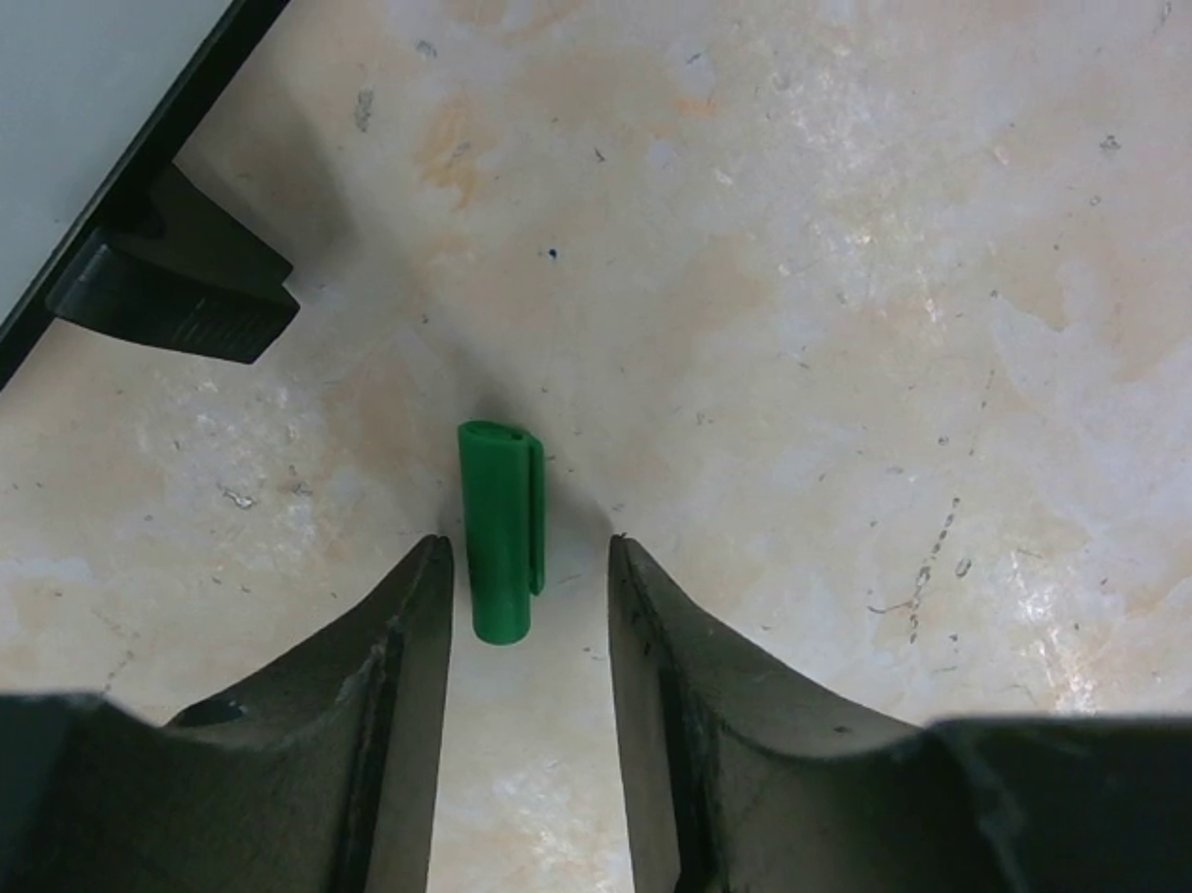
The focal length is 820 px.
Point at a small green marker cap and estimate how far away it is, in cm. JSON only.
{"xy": [501, 452], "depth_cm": 13.7}
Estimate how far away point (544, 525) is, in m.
0.153
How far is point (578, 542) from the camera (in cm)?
15.5
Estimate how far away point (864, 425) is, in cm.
14.7
